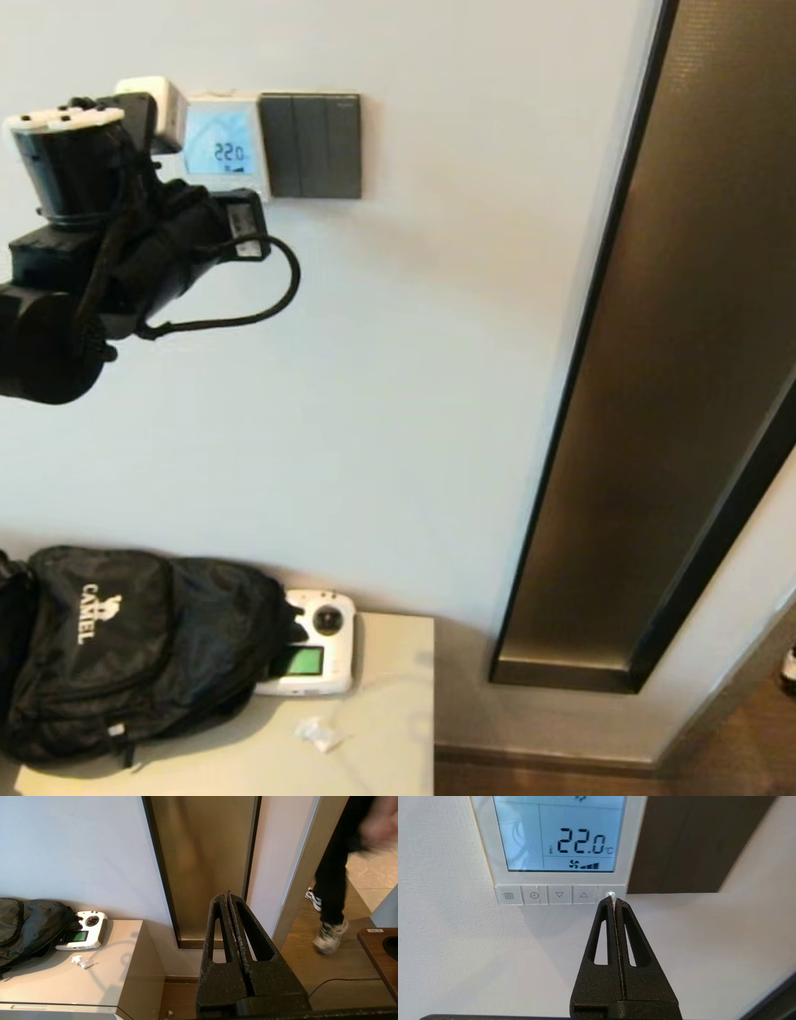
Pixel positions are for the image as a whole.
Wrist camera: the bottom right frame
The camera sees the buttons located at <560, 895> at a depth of 13 cm.
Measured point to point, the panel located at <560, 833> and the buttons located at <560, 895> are 4 cm apart.
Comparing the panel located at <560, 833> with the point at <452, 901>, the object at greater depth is the point at <452, 901>.
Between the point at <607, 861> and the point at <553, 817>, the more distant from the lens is the point at <607, 861>.
